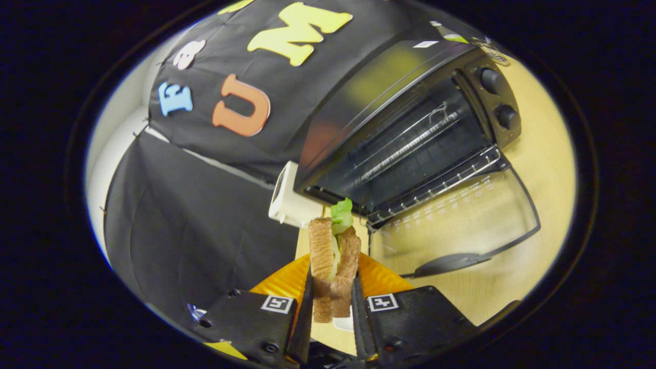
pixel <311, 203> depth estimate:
51 centimetres
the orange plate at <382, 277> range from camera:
9 centimetres
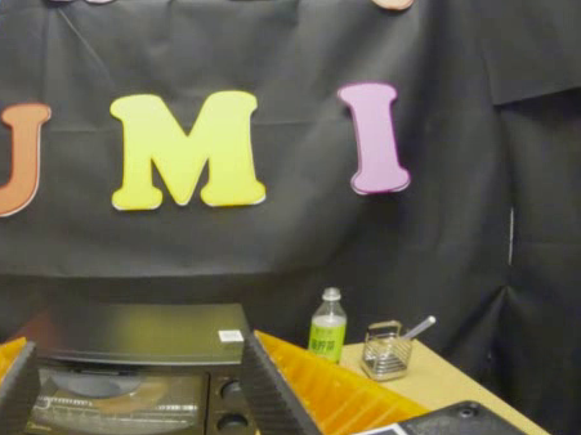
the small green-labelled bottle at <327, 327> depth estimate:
67 centimetres
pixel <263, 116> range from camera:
95 centimetres
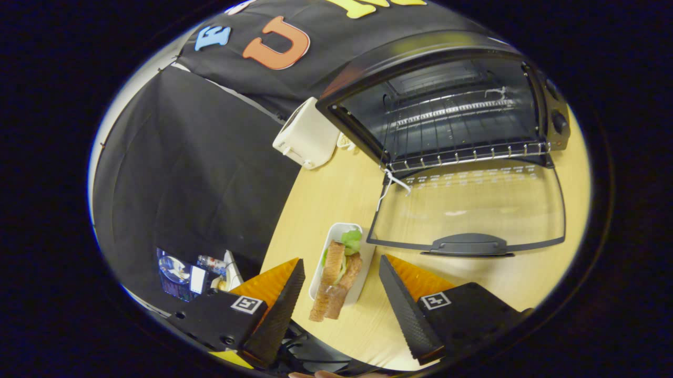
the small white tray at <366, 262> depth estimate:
26 centimetres
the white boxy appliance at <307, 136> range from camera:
42 centimetres
